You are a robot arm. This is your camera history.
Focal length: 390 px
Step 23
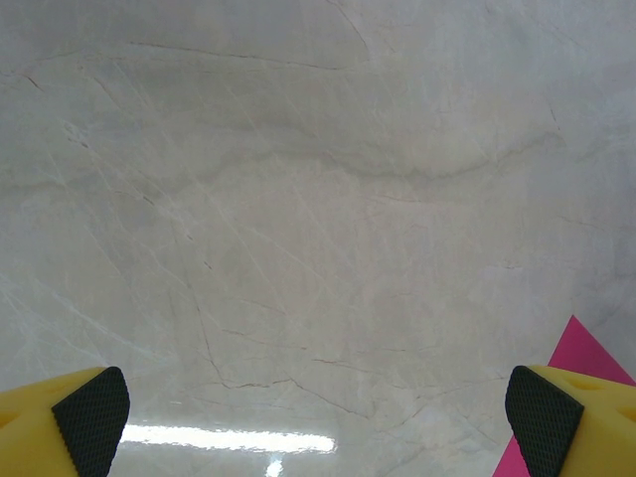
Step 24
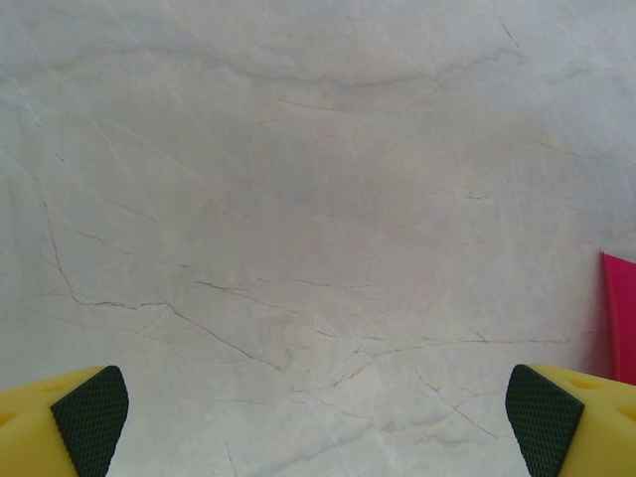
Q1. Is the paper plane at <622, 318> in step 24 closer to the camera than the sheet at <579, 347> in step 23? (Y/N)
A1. Y.

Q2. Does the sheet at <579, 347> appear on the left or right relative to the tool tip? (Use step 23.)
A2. Right.

